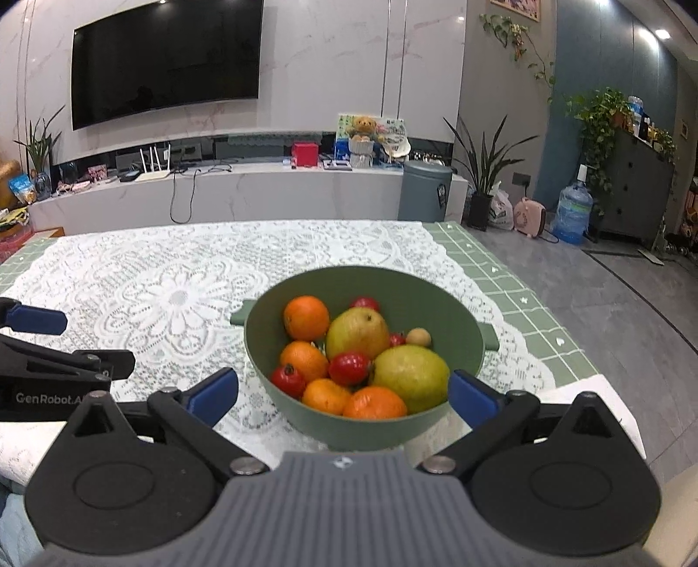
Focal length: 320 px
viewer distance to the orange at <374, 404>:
0.22 meters.
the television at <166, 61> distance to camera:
1.24 meters.
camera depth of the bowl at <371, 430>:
0.19 meters.
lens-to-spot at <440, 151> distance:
1.88 meters.
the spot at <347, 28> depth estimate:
1.39 meters.
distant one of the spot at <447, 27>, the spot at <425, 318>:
The spot at <447, 27>.
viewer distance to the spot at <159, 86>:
1.31 meters.
